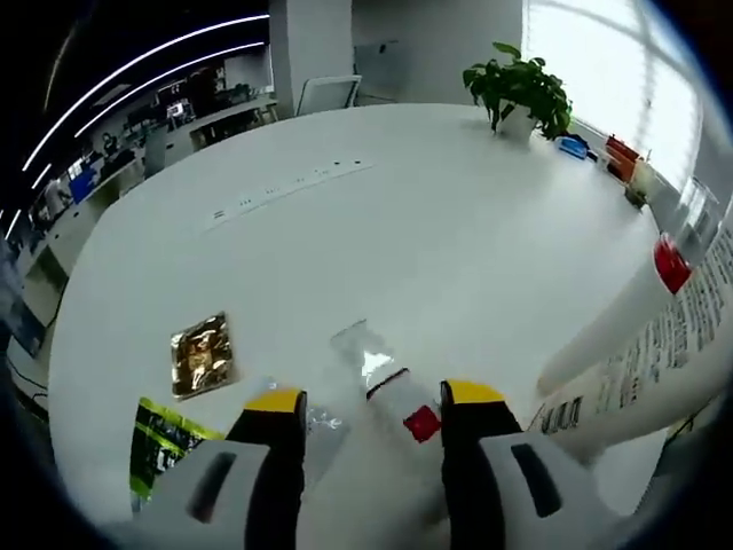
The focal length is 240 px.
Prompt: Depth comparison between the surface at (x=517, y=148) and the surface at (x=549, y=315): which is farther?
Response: The surface at (x=517, y=148)

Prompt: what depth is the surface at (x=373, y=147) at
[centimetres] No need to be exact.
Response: Roughly 43 cm

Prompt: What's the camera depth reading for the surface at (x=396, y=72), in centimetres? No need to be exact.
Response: Roughly 220 cm

